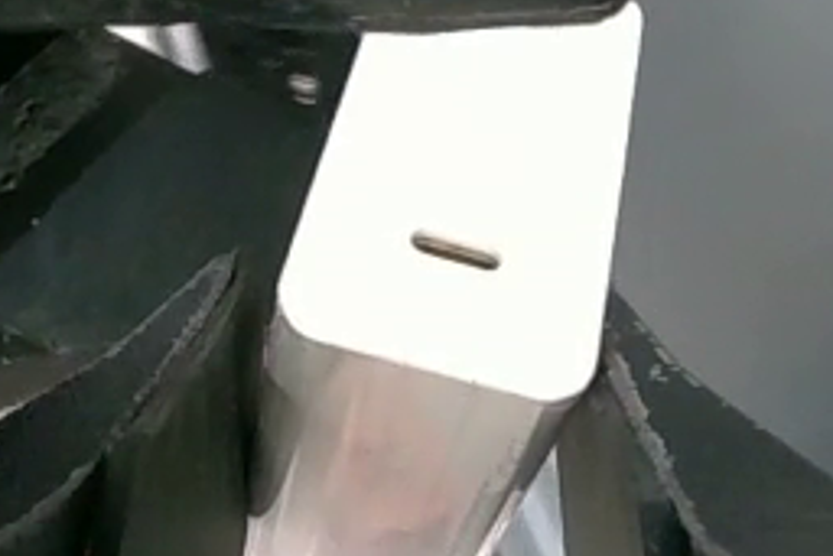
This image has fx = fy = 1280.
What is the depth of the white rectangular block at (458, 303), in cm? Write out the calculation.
Real size ≈ 2.9 cm
Edges: (282, 274), (600, 327)
Size in the image = √((600 − 282)² + (327 − 274)²) = 322 px
Depth = focal length × real size ÷ size in the image = 1280 × 2.9 ÷ 322 = 11.5 cm
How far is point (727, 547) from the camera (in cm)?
7.0
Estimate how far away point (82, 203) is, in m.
0.155
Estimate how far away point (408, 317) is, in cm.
11.0
